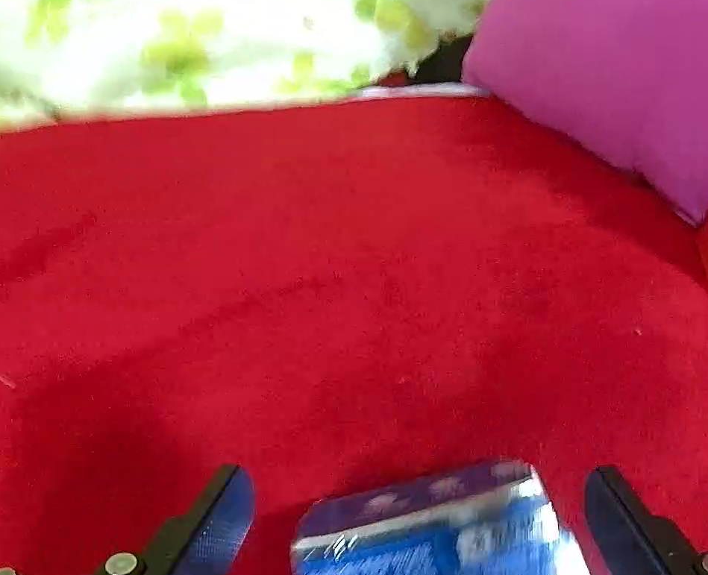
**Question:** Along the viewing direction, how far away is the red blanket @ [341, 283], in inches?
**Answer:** 9.9 in

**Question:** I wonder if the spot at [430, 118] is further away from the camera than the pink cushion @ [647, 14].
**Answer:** yes

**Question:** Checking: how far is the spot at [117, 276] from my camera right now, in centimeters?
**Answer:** 25.5 cm

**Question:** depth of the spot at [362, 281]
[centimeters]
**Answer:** 25.2 cm

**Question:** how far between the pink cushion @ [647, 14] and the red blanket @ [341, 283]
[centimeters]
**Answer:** 32.3 cm

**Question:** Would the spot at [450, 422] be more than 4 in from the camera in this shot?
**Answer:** yes

